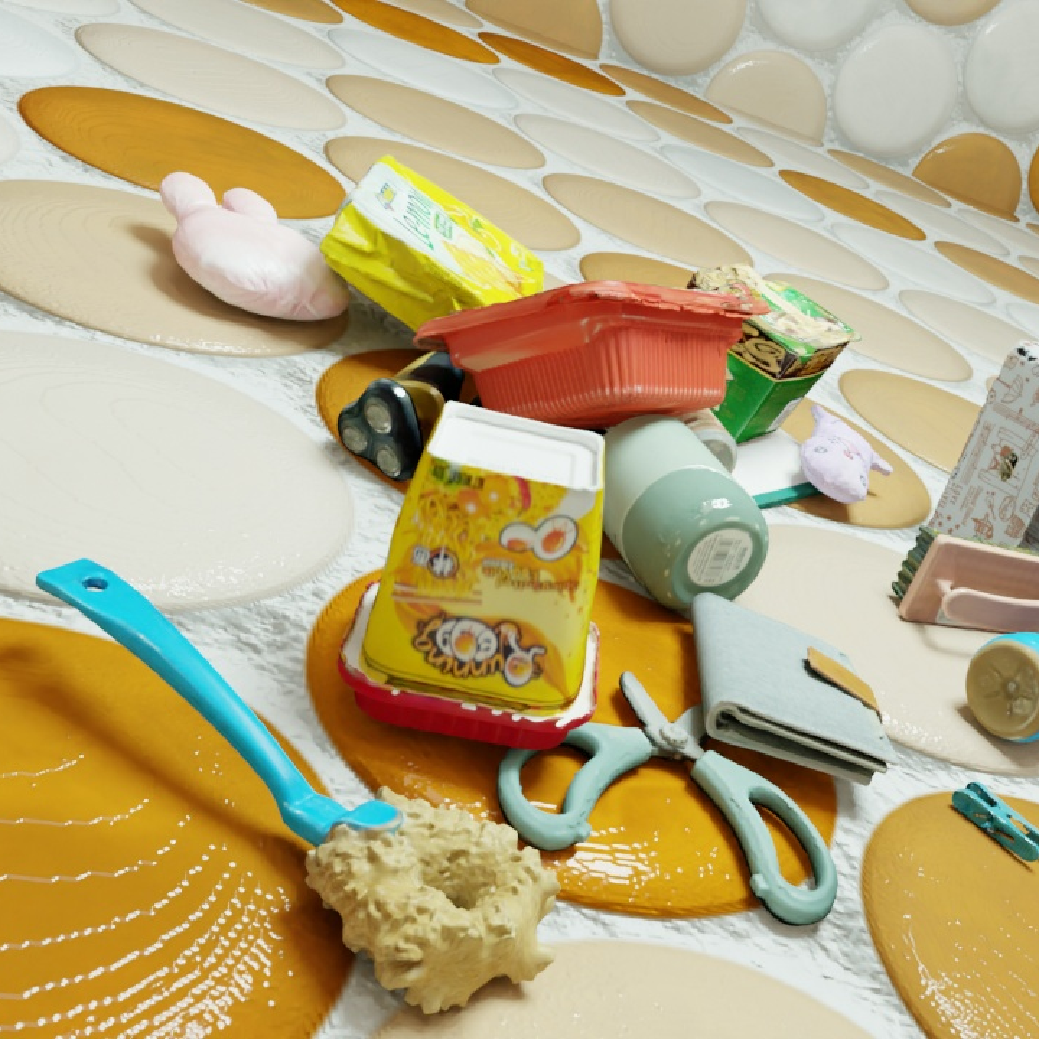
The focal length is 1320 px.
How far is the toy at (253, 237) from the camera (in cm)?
93.4
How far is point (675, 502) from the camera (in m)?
0.761
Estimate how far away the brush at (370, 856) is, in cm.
50.2
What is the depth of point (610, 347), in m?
0.787
